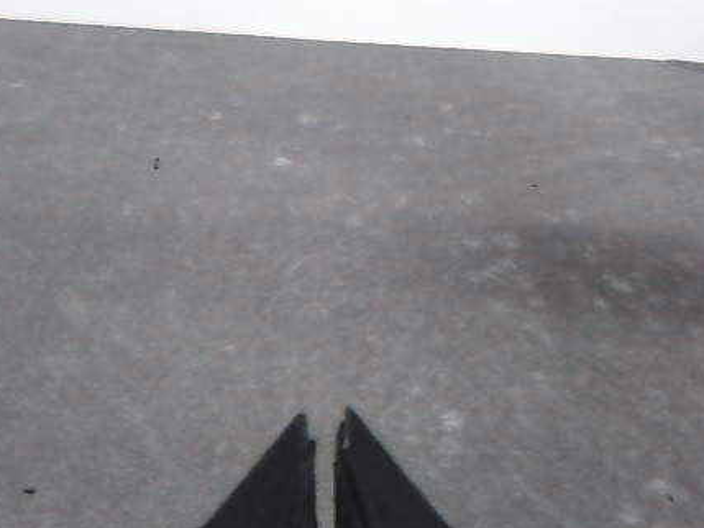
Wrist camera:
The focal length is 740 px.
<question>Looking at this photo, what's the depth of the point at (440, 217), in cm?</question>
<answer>43.6 centimetres.</answer>
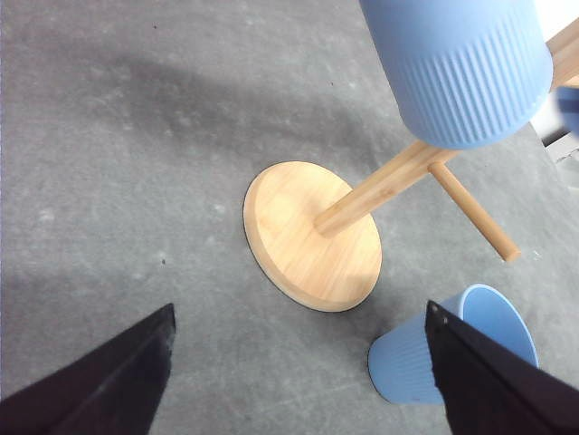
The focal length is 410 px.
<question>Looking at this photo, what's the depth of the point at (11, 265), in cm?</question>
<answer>24.6 centimetres.</answer>
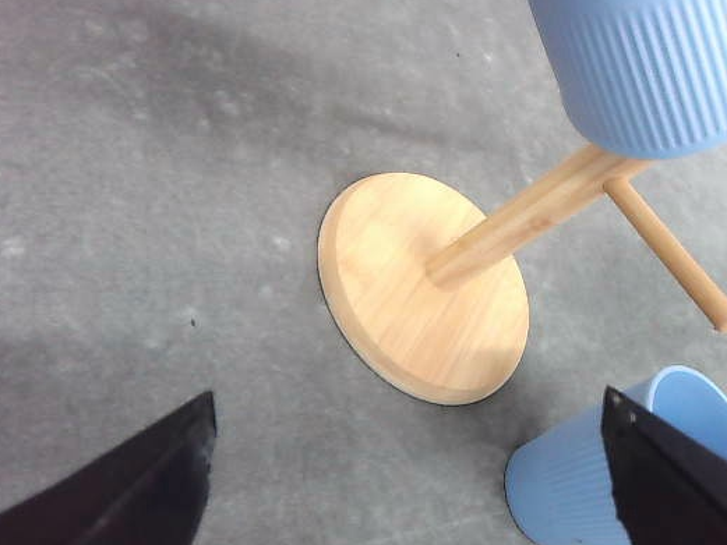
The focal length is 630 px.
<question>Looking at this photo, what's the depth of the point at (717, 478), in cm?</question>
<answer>8.8 centimetres.</answer>
